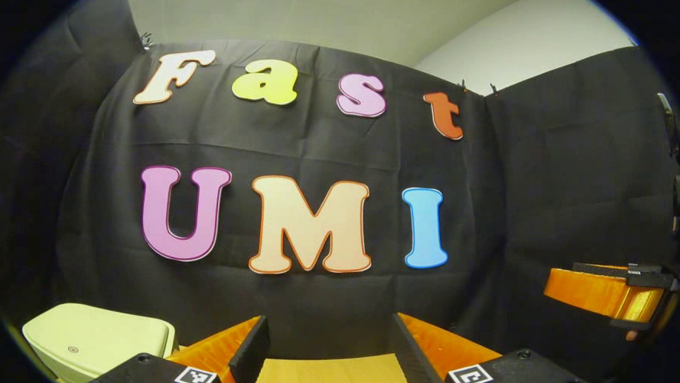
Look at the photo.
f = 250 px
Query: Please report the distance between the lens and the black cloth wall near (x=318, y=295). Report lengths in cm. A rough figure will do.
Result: 60cm
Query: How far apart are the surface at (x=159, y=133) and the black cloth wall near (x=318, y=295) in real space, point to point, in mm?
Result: 734mm
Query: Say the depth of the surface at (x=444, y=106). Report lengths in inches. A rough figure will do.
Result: 33in
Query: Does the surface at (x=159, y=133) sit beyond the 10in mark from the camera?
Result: Yes
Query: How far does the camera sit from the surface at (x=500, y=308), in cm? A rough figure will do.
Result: 66cm
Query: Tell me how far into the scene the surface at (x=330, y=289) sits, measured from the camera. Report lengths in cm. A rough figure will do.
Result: 61cm
